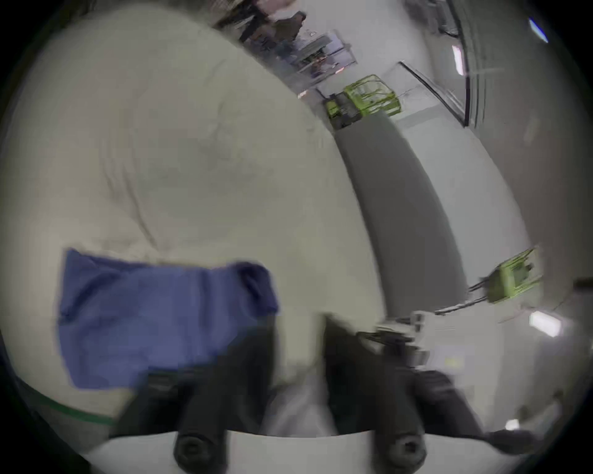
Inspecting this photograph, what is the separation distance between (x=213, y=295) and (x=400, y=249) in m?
0.96

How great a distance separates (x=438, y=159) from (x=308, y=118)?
22.349ft

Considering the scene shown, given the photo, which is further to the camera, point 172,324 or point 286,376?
point 286,376

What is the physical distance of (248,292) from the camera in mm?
287

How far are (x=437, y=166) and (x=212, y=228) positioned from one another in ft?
24.52

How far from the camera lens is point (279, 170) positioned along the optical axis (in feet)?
1.68

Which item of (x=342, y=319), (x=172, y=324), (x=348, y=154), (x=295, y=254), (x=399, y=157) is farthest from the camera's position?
(x=348, y=154)

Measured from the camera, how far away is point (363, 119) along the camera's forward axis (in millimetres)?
1168

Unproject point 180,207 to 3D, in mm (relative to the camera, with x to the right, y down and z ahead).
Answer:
(-190, -49, 246)

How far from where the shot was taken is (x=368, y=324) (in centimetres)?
67.2

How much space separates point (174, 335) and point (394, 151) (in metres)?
1.36

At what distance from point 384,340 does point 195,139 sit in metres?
0.51

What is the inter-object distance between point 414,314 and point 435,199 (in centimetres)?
87.2

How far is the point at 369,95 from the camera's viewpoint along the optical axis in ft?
13.85

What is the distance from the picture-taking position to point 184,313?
0.19 m

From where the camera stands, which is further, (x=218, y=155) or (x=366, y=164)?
(x=366, y=164)

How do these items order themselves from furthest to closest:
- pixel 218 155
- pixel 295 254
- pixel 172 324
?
pixel 295 254 → pixel 218 155 → pixel 172 324

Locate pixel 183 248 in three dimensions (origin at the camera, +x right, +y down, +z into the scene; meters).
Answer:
(-0.173, 0.017, 0.234)

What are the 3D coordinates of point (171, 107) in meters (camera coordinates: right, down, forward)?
(-0.273, -0.285, 0.248)

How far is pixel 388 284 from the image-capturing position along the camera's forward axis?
0.89 m

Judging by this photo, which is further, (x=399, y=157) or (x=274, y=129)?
(x=399, y=157)

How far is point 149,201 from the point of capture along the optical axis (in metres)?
0.20

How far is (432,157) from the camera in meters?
4.90
